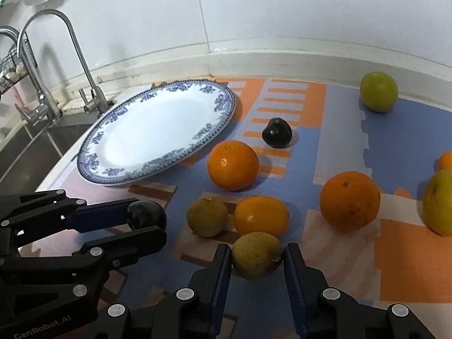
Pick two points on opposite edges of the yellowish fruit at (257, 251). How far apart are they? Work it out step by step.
Actual span ~ 2.4 cm
Opposite edges: (257, 231), (257, 278)
Span in the image = 278 - 231 = 47 px
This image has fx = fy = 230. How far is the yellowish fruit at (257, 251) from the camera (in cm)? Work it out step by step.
Depth = focal length * actual span / span in the image = 230 * 2.4 / 47 = 11.7 cm
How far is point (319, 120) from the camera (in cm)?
24.3
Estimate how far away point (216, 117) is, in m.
0.245
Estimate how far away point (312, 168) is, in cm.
19.6
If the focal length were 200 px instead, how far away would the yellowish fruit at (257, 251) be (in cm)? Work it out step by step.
Depth = focal length * actual span / span in the image = 200 * 2.4 / 47 = 10.2 cm
